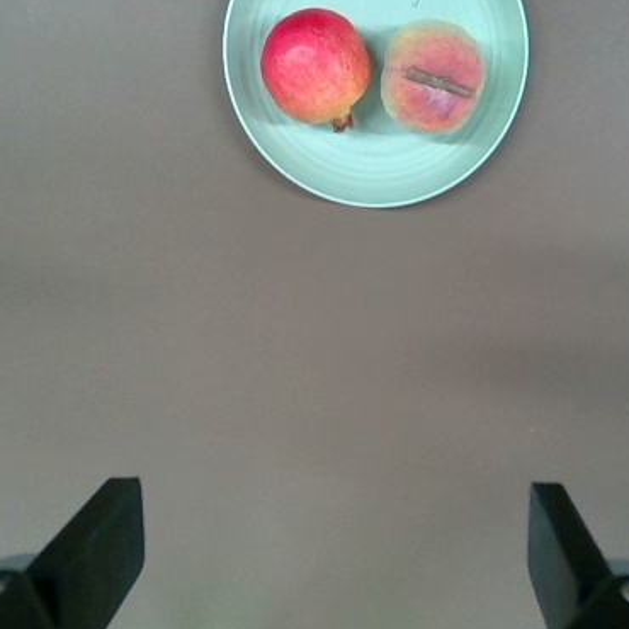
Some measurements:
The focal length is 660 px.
Prompt: Would the peach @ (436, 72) be too wide for fingers opened to 3 centimetres? (yes/no)
Response: Yes

Prompt: Does the peach have to move left or right to be centred horizontally in the picture?
Response: left

